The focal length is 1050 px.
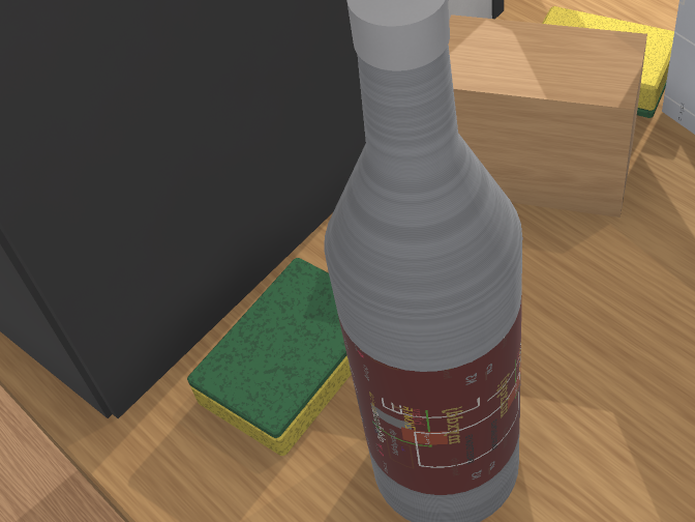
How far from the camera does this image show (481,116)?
0.595 meters

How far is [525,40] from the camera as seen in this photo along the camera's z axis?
0.602m

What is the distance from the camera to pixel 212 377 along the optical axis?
1.847 ft

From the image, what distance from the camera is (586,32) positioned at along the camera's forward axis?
60.0cm

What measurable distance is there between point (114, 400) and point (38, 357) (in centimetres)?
6.1

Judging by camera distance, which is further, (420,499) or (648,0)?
(648,0)

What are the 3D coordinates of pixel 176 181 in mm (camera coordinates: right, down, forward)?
(-86, -40, 528)

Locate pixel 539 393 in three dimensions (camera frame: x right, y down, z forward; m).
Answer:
(0.104, 0.071, 0.563)

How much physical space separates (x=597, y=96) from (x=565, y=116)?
2.1 cm

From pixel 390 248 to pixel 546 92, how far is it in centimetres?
24.6

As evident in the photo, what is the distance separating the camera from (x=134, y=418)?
1.918 feet

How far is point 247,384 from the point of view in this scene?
0.557m

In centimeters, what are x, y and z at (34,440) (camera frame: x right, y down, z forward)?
(-44.3, 25.4, 149.8)

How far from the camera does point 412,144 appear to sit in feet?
1.108

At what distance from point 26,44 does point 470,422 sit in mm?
237

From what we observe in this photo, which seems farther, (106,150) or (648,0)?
(648,0)

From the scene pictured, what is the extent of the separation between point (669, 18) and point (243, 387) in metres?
0.410

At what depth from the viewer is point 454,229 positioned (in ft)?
1.186

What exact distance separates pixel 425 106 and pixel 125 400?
32.1 centimetres

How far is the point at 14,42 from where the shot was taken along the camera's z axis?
1.358 ft
